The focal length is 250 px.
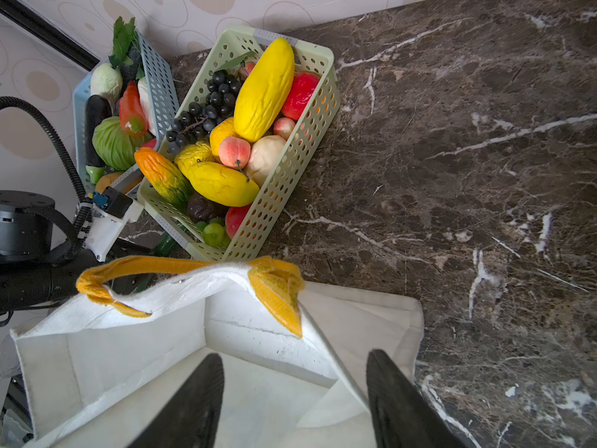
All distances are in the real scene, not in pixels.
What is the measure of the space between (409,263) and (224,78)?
362 millimetres

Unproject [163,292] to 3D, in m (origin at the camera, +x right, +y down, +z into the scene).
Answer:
(-0.090, 0.042, 0.165)

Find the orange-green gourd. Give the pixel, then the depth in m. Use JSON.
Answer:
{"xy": [162, 174], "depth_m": 0.367}

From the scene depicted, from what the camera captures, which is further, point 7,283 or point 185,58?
point 185,58

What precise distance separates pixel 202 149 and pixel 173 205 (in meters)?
0.098

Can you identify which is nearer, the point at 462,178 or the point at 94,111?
the point at 462,178

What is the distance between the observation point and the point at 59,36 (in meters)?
0.574

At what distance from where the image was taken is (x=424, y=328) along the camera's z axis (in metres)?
0.285

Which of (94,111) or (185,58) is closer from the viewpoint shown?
(94,111)

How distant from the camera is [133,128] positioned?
0.427m

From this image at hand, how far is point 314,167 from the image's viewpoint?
0.375 meters

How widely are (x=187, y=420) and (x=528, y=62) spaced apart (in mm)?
436

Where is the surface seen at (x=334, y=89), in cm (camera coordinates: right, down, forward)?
(4.7, -16.6, 33.0)

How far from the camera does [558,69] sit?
28.0 cm

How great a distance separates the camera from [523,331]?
25.4 cm

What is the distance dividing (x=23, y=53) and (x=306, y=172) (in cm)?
70.6

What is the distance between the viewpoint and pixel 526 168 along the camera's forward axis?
27.6 centimetres

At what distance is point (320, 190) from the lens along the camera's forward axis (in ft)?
1.194
